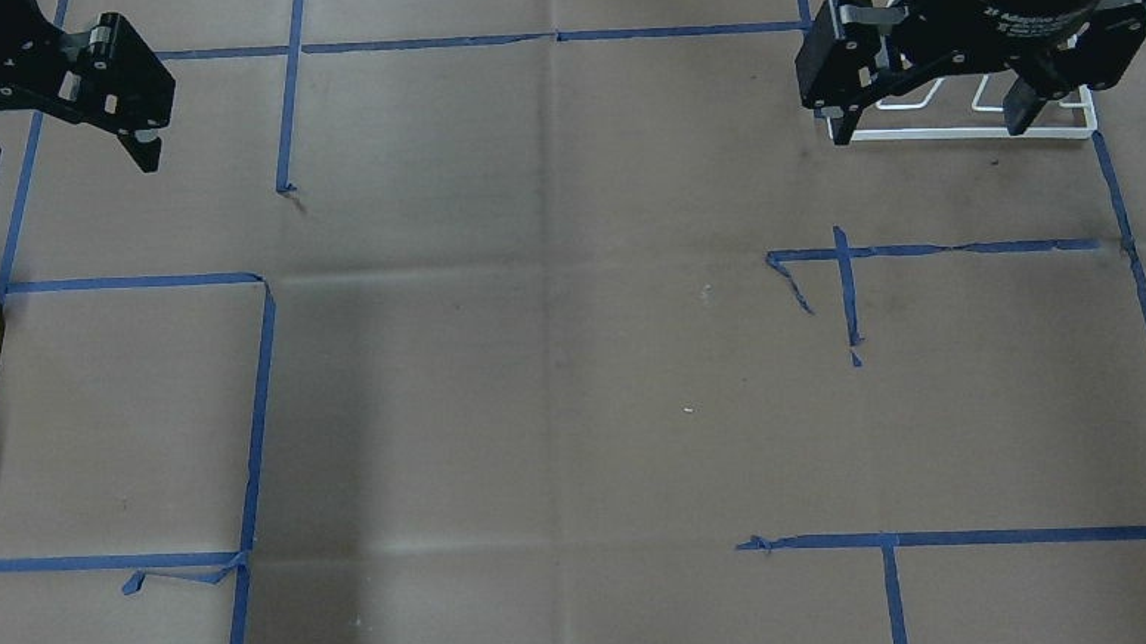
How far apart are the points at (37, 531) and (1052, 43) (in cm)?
77.5
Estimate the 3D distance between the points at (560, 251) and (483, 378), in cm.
13.2
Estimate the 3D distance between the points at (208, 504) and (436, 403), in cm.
19.5
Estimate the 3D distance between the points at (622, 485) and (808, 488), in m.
0.143
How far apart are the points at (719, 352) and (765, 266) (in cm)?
8.8
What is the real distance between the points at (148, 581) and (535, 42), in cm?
58.0
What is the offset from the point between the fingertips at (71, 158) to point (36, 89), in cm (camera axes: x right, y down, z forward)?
2.0, -2.3, -8.2
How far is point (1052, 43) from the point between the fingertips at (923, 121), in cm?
12.4
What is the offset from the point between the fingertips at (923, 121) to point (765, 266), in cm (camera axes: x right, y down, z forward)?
-1.3, 7.3, 31.6
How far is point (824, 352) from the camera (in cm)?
83.9
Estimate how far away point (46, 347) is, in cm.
87.6
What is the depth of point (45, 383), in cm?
86.7
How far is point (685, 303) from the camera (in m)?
0.864
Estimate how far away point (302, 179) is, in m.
0.935
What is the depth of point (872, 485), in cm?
79.5
